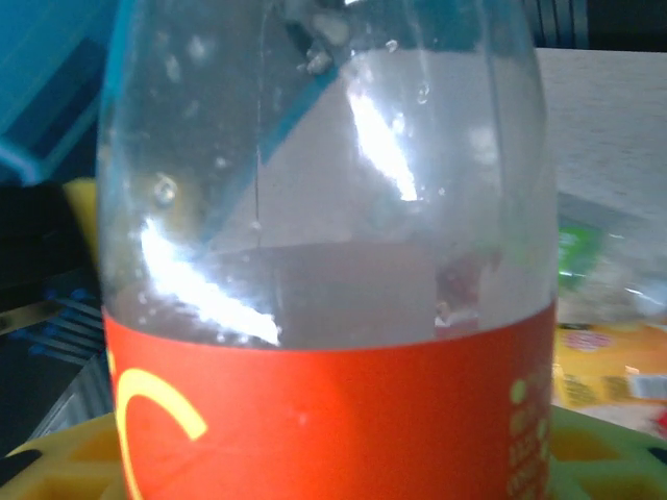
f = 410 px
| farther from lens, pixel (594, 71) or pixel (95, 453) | pixel (594, 71) |
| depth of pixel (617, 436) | 6.5 cm |
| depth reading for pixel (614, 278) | 30.1 cm |
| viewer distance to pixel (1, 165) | 54.2 cm |
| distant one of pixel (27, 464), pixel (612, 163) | pixel (612, 163) |
